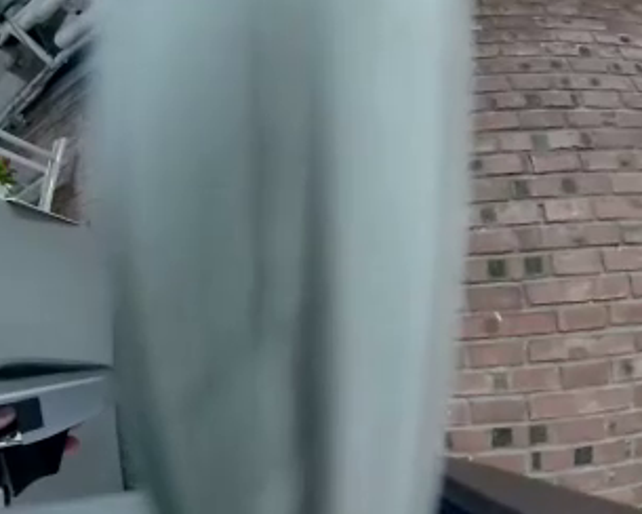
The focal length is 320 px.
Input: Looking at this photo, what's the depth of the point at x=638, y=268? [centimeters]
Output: Maybe 48.1cm.
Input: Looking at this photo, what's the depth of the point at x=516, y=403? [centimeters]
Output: Maybe 51.9cm.
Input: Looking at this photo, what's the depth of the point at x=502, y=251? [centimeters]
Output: Maybe 59.6cm.
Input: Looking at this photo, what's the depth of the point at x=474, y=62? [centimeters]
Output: Maybe 70.9cm.
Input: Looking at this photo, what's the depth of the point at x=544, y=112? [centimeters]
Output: Maybe 62.3cm.
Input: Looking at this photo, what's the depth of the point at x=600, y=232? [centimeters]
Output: Maybe 52.7cm.
